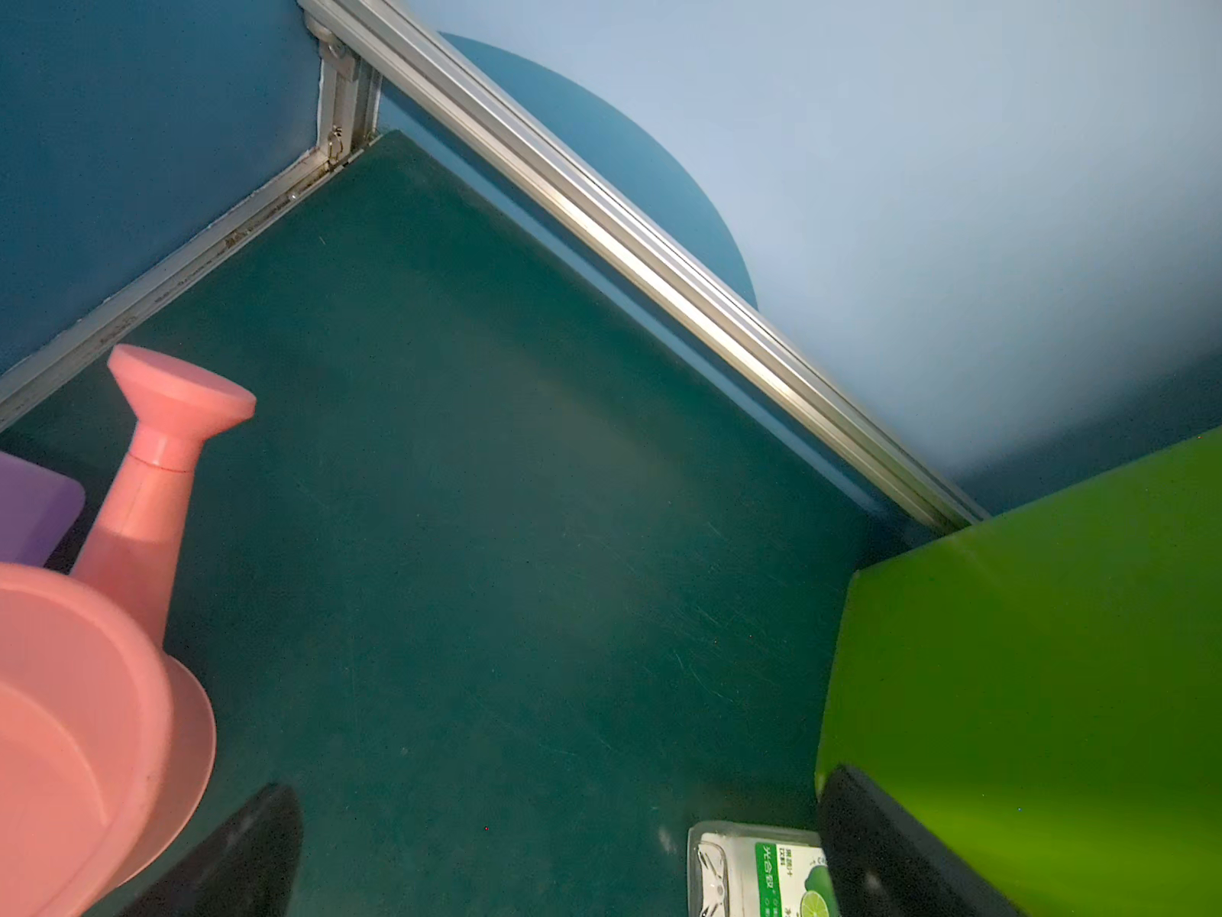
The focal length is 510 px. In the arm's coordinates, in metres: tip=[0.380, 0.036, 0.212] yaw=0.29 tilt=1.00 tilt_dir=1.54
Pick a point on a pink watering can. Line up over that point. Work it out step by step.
Pink watering can: at (9, 666)
Going straight down, the gripper lands at: (371, 775)
Error right in the image: about -0.111 m
Error up in the image: about 0.026 m
Image right, in the arm's axes = (cos(yaw), sin(yaw)) = (cos(0.29), sin(0.29)) = (0.958, 0.286)
Image up, in the arm's axes = (-sin(yaw), cos(yaw)) = (-0.286, 0.958)
Move = error right * image right + error up * image up = -0.111 * (0.958, 0.286) + 0.026 * (-0.286, 0.958) = (-0.114, -0.007) m
Goal = tip + move = (0.380, 0.036) + (-0.114, -0.007) = (0.266, 0.029) m
Distance to move = sqrt((-0.114)^2 + (-0.007)^2) = 0.114 m
Lined up before moving (within 0.02 m)? 0.114 >= 0.02, so no
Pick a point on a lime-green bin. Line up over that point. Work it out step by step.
Lime-green bin: at (1063, 692)
Going straight down, the gripper lands at: (371, 775)
Error right in the image: about 0.330 m
Error up in the image: about 0.034 m
Image right, in the arm's axes = (cos(yaw), sin(yaw)) = (cos(0.29), sin(0.29)) = (0.958, 0.286)
Image up, in the arm's axes = (-sin(yaw), cos(yaw)) = (-0.286, 0.958)
Move = error right * image right + error up * image up = 0.330 * (0.958, 0.286) + 0.034 * (-0.286, 0.958) = (0.306, 0.127) m
Goal = tip + move = (0.380, 0.036) + (0.306, 0.127) = (0.686, 0.163) m
Distance to move = sqrt(0.306^2 + 0.127^2) = 0.331 m
Lined up before moving (within 0.02 m)? 0.331 >= 0.02, so no
